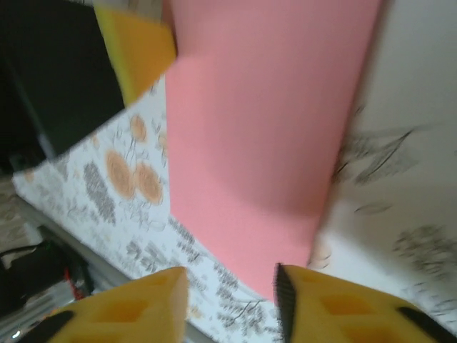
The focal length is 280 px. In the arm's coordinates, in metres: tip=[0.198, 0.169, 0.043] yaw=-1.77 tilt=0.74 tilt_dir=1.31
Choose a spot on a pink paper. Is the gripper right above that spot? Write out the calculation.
Pink paper: at (262, 78)
Where the gripper would land: (291, 229)
Offset right in the picture ≈ -0.015 m
Offset up in the picture ≈ 0.061 m
Picture right, in the arm's axes = (cos(yaw), sin(yaw)) = (cos(-1.77), sin(-1.77)) = (-0.198, -0.980)
Picture up, in the arm's axes = (-sin(yaw), cos(yaw)) = (0.980, -0.198)
Move = offset right × picture right + offset up × picture up = -0.015 × (-0.198, -0.980) + 0.061 × (0.980, -0.198) = (0.063, 0.003) m
Target = tip + move = (0.198, 0.169) + (0.063, 0.003) = (0.261, 0.172) m
Distance to move = √(0.063² + 0.003²) = 0.063 m
Lined up (within 0.02 m)? 0.063 ≥ 0.02, so no
